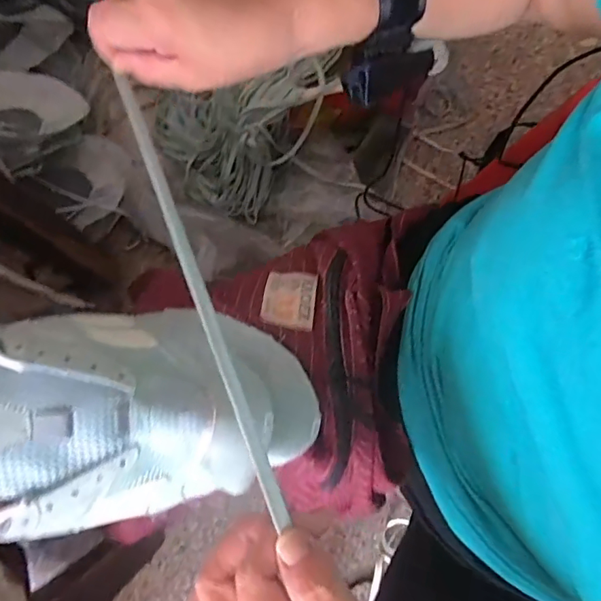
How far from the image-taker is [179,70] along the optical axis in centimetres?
31.6

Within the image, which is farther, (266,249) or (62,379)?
(266,249)

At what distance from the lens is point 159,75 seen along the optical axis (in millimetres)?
330

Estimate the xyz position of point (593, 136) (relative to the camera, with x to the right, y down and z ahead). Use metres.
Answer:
(0.126, -0.070, 0.211)

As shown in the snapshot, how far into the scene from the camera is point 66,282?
680 millimetres

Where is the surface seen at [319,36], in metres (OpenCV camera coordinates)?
(0.012, -0.169, 0.314)

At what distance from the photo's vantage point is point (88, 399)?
11.85 inches

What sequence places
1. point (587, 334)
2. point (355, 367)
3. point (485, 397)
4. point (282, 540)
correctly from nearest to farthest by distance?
point (587, 334)
point (282, 540)
point (485, 397)
point (355, 367)

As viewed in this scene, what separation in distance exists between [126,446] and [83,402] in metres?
0.038

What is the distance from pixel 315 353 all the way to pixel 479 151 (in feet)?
2.176

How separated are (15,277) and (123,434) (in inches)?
8.54

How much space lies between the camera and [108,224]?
0.780 meters

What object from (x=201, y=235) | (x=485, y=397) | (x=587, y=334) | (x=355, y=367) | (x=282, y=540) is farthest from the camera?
(x=201, y=235)

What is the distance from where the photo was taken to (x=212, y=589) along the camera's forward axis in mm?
238

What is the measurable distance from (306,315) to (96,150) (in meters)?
0.557

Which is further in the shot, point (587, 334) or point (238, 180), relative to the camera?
point (238, 180)

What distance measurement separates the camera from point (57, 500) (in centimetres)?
29.8

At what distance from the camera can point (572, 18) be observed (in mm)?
327

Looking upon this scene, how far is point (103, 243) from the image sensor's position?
0.770 m

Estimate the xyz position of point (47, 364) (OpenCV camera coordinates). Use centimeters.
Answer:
(-15.6, 3.9, 30.3)

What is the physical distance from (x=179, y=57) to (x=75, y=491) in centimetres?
27.6

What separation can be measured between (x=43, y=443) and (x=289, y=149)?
578 millimetres

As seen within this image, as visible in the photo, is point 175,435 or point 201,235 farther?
point 201,235
